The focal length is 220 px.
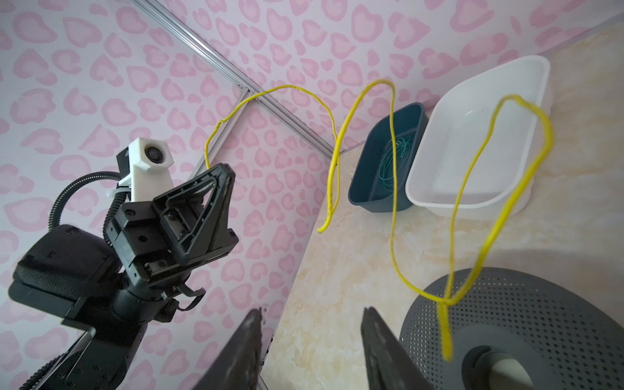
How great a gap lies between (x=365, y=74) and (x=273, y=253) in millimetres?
584

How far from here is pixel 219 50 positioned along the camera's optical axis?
0.692 m

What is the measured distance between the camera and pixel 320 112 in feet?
2.478

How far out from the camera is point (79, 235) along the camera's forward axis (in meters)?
0.223

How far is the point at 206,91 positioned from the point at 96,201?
1.365 feet

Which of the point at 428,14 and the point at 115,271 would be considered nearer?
the point at 115,271

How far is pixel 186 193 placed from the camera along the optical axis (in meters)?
0.206

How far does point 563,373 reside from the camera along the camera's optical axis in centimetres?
16.9

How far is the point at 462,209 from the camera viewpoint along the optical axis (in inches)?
11.94

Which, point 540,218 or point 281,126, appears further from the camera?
point 281,126

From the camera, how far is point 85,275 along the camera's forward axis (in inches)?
8.31

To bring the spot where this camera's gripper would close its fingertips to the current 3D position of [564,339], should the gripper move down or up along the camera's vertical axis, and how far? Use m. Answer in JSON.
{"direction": "down", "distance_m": 0.058}

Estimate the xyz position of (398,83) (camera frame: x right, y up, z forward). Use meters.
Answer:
(0.224, 0.268, 0.555)

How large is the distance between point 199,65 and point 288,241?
2.027 feet

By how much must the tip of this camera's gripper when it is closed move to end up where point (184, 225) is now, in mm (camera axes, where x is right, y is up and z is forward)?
(-118, 25, 112)

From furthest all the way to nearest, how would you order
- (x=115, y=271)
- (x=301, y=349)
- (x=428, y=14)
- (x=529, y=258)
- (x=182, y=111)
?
(x=182, y=111), (x=301, y=349), (x=428, y=14), (x=529, y=258), (x=115, y=271)

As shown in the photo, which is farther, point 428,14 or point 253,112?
point 253,112

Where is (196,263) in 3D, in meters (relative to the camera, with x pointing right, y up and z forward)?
(-0.112, -0.062, 0.215)

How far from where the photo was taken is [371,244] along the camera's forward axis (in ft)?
1.606

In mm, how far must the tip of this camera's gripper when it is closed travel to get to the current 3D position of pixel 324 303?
472

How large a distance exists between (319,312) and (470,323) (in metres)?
0.353

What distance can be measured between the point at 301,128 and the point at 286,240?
0.394 metres

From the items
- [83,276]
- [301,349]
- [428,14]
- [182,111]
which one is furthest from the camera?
[182,111]

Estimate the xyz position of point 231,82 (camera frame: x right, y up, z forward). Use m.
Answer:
(-0.268, 0.362, 0.743)

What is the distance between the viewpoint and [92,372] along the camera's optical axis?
21.3cm

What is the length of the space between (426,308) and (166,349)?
2.173 ft

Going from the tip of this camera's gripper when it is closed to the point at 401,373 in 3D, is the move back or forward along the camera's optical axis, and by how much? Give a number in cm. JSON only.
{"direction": "back", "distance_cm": 3.4}
